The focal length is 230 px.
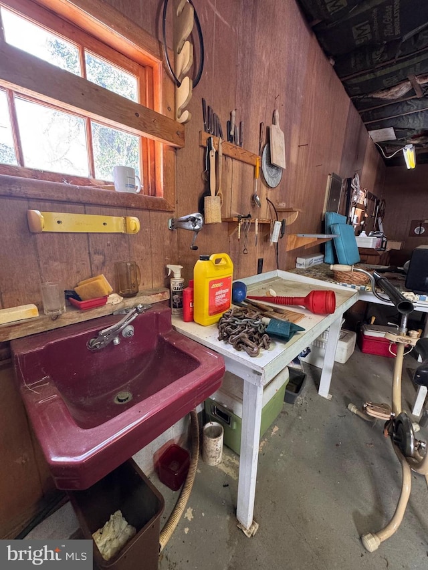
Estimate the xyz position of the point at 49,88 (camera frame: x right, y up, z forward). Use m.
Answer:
(-0.47, 0.57, 0.66)

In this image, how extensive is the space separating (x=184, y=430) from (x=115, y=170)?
138 centimetres

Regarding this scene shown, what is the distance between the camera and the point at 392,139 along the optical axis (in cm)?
417

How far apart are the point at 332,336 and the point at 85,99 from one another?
1898mm

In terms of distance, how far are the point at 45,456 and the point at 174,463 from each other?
1.02 m

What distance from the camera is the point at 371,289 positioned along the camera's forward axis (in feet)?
5.09

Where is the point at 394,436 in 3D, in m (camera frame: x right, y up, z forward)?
(0.92, -0.78, 1.17)

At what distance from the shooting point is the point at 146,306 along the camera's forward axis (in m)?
0.95

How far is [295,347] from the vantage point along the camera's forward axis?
2.80 ft

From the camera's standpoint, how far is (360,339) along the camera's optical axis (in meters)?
2.55

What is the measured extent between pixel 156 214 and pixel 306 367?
1.94 meters

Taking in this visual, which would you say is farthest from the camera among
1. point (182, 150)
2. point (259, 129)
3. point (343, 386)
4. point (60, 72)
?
point (343, 386)

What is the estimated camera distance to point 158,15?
0.92 m

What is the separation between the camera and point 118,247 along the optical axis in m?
0.95

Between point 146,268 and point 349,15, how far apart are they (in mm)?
2668

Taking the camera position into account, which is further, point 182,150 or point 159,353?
point 182,150

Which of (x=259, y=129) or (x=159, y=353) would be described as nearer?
(x=159, y=353)

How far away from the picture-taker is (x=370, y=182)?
15.2 feet

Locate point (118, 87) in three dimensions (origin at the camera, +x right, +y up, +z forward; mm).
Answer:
(-385, 800, 927)

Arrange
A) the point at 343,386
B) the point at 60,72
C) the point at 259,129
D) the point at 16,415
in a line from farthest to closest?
the point at 343,386, the point at 259,129, the point at 16,415, the point at 60,72

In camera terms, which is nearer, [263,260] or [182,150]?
[182,150]

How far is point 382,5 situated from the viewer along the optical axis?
69.2 inches

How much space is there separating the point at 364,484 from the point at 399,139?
18.1ft
